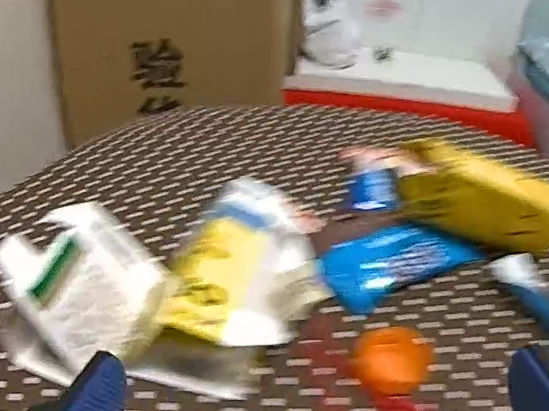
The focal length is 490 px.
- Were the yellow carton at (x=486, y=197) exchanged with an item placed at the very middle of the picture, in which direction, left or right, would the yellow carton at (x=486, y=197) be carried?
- left
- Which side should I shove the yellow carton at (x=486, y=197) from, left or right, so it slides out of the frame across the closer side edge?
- left
